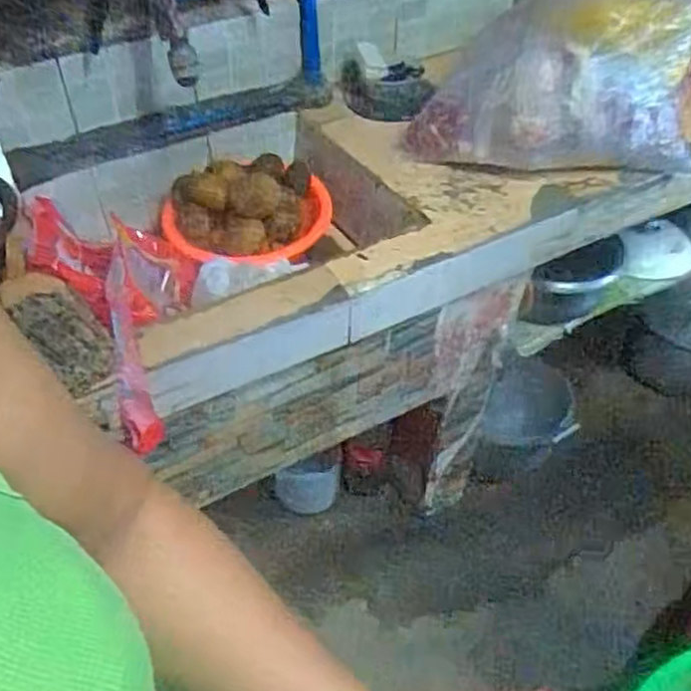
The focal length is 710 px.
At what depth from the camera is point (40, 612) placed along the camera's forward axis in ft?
0.890

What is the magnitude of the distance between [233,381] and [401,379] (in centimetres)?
34.4

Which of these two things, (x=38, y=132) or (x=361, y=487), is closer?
(x=38, y=132)

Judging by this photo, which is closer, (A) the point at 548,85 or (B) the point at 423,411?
(A) the point at 548,85

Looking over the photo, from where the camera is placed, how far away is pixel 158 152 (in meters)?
1.183

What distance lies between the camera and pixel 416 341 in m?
1.119

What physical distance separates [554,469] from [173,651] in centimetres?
127.3

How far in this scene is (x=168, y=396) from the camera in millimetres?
878

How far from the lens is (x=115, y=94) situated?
1152 millimetres

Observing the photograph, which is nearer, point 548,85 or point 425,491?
point 548,85

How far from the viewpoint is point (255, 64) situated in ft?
3.932

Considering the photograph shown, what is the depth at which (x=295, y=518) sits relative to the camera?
5.144 ft

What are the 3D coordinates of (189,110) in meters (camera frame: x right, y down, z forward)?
(-0.261, -0.394, 1.207)

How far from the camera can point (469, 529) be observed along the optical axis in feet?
5.075

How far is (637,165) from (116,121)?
827 mm

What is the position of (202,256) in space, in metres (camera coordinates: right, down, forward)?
(-0.217, -0.135, 1.088)

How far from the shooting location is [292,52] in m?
1.208

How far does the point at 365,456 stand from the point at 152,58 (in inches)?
33.22

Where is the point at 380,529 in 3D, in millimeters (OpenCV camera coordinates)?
(77, 399, 1540)

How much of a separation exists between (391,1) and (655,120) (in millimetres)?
551

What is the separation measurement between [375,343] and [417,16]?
71.8 cm

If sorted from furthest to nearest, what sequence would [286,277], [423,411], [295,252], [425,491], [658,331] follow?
[658,331] → [425,491] → [423,411] → [295,252] → [286,277]

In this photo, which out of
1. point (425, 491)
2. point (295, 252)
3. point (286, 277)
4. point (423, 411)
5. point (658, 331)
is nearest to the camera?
point (286, 277)
